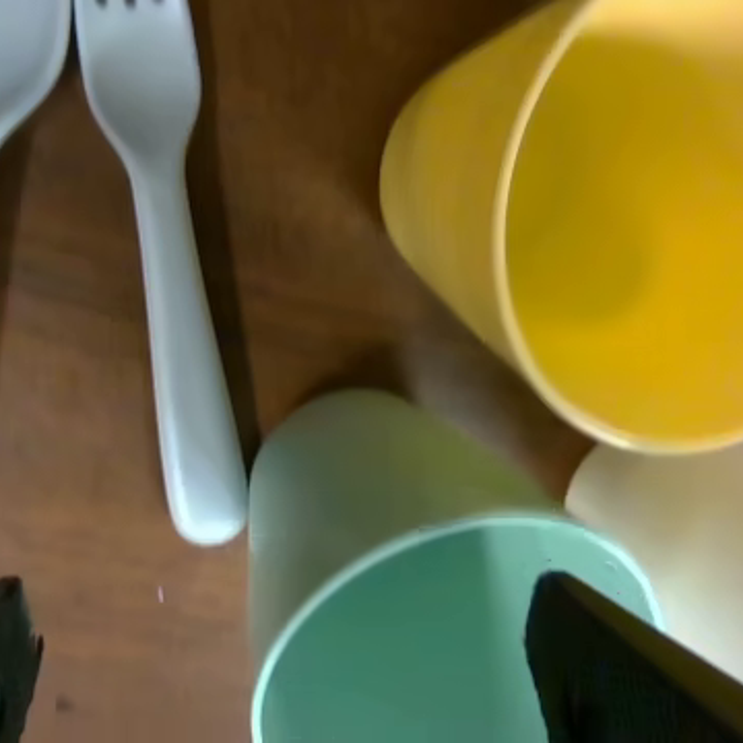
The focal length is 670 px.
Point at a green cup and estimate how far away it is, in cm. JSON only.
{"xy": [407, 537], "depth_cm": 10.4}
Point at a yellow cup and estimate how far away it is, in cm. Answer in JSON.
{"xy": [665, 178], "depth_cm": 13.9}
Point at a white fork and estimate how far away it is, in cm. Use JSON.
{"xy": [133, 34], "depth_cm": 14.3}
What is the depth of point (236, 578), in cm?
20.3
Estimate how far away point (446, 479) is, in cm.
12.1
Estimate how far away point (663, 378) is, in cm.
12.3
